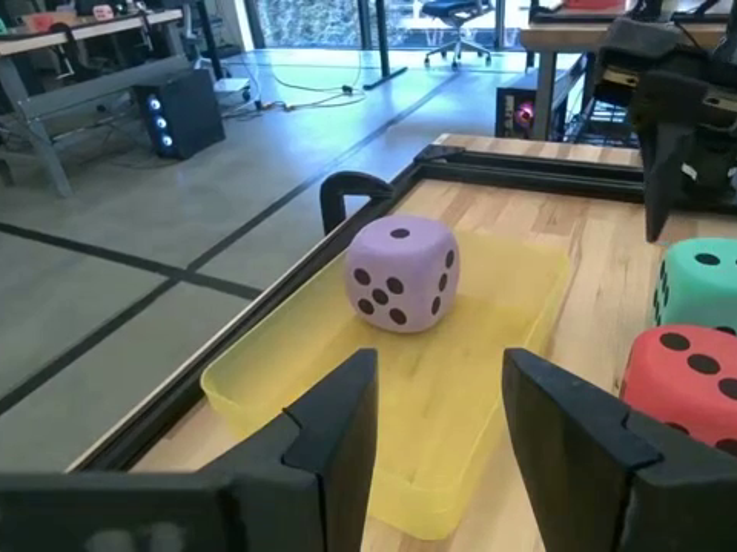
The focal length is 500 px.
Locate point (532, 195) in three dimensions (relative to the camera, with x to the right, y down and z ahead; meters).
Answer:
(0.216, -0.106, 0.645)

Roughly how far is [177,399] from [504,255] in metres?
0.304

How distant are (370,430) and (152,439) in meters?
0.339

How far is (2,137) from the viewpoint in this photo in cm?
343.9

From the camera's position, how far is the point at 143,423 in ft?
1.227

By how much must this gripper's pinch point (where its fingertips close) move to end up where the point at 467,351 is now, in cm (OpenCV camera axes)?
(6.7, 4.5, 31.1)

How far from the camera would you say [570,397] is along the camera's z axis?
7.8cm

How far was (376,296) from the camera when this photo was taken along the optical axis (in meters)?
0.429

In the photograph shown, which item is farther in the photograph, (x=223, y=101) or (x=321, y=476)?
(x=223, y=101)

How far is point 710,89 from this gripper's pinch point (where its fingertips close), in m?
0.225

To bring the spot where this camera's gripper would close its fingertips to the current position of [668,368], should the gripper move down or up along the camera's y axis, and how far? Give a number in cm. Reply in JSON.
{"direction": "down", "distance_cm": 3.3}

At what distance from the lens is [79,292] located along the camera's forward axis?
2.238 metres

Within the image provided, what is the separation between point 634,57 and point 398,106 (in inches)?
155.96

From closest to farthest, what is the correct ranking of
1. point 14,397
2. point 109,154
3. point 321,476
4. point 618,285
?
point 321,476 → point 618,285 → point 14,397 → point 109,154

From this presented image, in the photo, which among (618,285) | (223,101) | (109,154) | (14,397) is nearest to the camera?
(618,285)

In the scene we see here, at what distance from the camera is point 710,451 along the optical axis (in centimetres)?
6.0

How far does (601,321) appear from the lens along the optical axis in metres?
0.431

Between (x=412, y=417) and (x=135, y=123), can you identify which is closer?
(x=412, y=417)

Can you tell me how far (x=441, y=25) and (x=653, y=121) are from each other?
5.065 meters

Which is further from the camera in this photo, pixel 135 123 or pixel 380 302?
pixel 135 123

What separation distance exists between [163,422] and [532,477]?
1.163 feet

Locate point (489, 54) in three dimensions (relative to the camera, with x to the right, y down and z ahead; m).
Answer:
(1.160, -2.126, 4.706)

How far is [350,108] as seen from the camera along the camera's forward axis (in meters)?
4.085

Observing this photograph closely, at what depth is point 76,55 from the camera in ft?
10.682

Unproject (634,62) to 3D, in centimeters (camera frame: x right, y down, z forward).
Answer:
(13.2, -10.6, 23.7)

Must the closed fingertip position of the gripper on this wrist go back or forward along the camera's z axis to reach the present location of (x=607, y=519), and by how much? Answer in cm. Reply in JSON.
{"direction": "back", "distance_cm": 4.6}

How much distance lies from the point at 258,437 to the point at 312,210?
2.639 m
